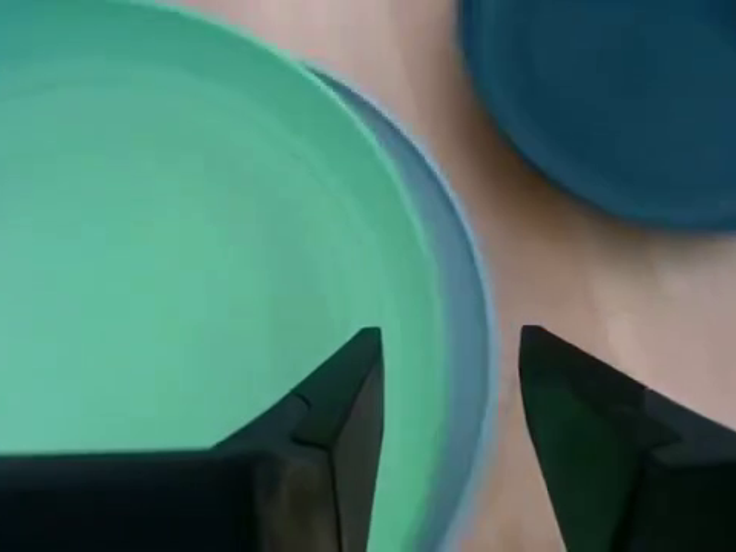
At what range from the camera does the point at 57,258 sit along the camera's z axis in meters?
0.195

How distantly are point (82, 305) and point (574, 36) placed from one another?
0.245 meters

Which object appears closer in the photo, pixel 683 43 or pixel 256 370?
pixel 256 370

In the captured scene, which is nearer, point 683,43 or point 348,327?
point 348,327

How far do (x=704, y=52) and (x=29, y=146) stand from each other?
0.303 m

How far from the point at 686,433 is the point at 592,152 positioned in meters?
0.179

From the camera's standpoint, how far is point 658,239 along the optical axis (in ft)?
0.698

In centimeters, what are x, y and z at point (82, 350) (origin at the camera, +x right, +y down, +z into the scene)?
(-10.4, 2.7, 18.6)

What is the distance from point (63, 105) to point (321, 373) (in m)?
0.177

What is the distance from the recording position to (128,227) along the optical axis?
0.197 meters

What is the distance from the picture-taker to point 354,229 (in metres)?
0.176

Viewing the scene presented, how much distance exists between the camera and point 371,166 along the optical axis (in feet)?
0.560

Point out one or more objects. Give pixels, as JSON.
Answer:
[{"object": "pale blue-grey plate", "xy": [466, 292]}]

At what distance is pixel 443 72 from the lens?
0.236 metres

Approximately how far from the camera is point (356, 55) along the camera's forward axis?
0.779 ft

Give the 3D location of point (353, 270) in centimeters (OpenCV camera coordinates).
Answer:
(-0.5, -0.2, 17.6)

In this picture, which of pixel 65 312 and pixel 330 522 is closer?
pixel 330 522

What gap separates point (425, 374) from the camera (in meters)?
0.160
